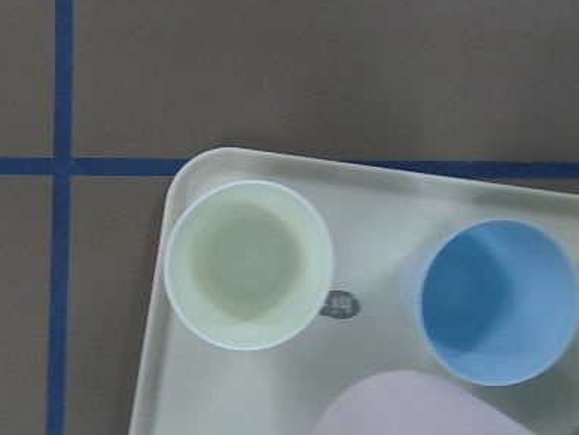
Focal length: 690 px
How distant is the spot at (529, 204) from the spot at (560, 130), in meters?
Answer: 0.049 meters or so.
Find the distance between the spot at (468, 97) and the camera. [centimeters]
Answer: The spot at (468, 97) sits about 40.6 centimeters away.
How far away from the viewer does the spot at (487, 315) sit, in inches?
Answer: Close to 15.2 inches.
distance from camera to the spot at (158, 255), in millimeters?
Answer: About 383 millimeters.
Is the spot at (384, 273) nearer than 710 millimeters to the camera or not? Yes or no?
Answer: Yes
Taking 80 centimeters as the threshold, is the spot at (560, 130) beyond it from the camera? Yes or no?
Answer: No
